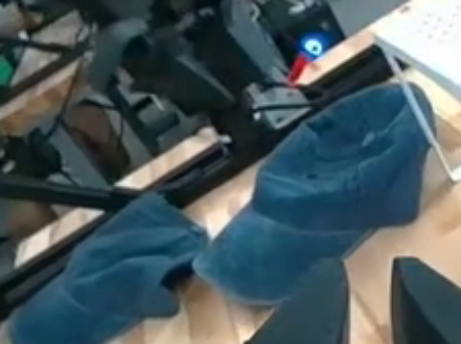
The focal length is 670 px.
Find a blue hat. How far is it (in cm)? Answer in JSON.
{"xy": [337, 187], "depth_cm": 55.9}
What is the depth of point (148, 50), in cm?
53.1
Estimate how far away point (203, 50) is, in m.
0.613
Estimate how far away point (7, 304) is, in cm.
79.7
